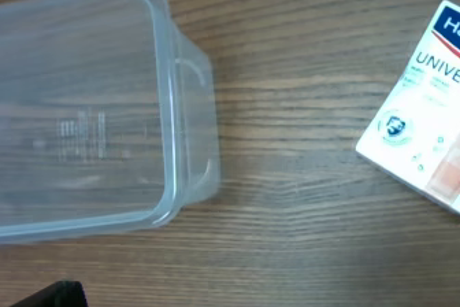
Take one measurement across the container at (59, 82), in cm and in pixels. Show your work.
Physical size ≈ 13.6 cm
Opposite edges: (17, 2), (43, 238)
Size in the image = sqrt((43 - 17)^2 + (238 - 2)^2) = 237 px
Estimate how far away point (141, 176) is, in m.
0.336
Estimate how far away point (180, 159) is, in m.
0.232
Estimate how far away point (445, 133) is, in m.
0.259
